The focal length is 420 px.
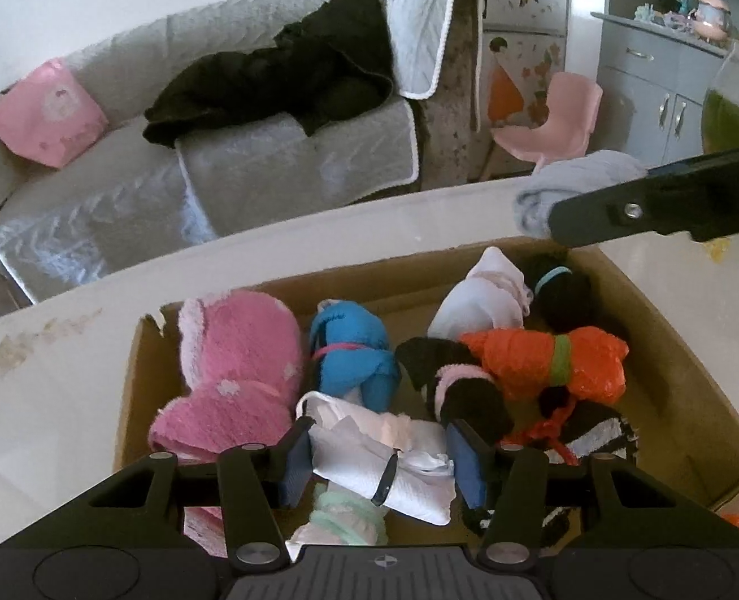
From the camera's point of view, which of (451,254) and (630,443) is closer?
(630,443)

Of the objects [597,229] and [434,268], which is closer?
[597,229]

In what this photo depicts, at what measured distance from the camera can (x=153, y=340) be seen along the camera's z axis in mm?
253

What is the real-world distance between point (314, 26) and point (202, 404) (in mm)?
1181

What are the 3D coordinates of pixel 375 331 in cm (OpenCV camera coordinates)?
(0.4, 1.7, 23.3)

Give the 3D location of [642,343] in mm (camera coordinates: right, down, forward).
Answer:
(181, 26, 239)

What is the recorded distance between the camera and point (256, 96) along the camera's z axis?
926mm

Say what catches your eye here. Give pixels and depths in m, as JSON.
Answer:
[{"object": "grey cabinet", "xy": [664, 84], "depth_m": 0.894}]

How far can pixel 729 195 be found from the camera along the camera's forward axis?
7.9 centimetres

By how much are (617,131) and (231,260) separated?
131.4 cm

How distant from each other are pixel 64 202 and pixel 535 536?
1.142 meters

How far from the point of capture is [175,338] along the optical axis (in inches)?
10.64

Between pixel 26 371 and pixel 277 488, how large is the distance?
1.170 ft

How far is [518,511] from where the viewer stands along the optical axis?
0.224 feet

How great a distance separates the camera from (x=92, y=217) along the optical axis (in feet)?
2.813

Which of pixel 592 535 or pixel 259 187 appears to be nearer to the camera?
pixel 592 535

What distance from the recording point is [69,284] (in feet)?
3.043

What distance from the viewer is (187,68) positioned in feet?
3.115
